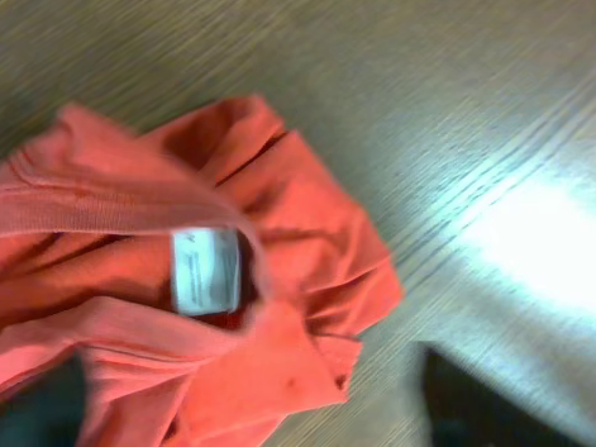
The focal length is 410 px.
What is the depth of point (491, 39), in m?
0.27
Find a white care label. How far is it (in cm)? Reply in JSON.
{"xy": [206, 277], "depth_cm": 16.2}
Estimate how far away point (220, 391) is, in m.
0.21
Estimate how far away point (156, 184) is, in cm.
17.4
